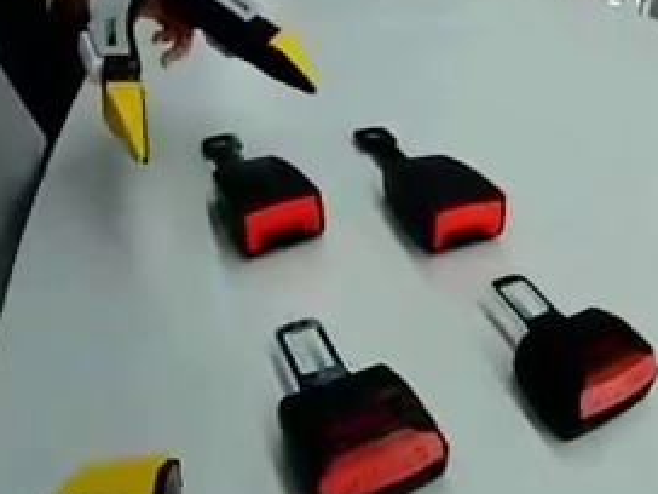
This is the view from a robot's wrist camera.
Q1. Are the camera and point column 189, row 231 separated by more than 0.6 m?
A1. No.

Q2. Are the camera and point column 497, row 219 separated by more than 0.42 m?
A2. No.

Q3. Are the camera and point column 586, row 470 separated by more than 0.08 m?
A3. Yes.

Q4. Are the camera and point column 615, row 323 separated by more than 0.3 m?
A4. No.

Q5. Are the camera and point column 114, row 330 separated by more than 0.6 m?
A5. No.

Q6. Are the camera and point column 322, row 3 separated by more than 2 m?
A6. No.

